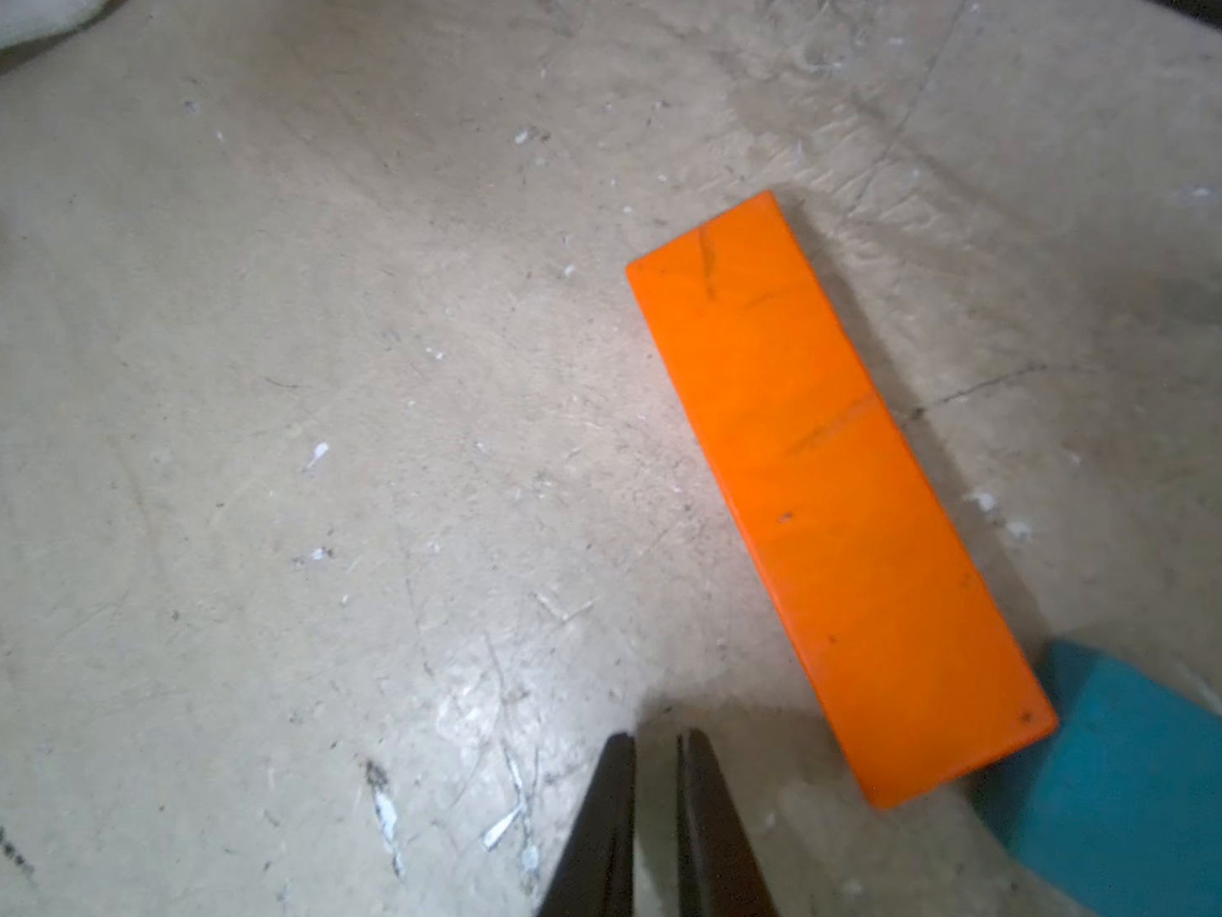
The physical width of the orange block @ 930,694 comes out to 2.8 cm.
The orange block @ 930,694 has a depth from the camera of 8.1 cm.
